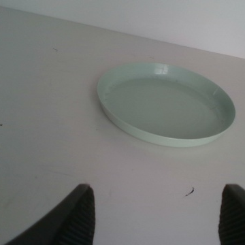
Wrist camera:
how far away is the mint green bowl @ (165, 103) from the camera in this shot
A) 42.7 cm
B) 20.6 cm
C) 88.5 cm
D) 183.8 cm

A

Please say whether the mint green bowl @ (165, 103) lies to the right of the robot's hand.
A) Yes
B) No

A

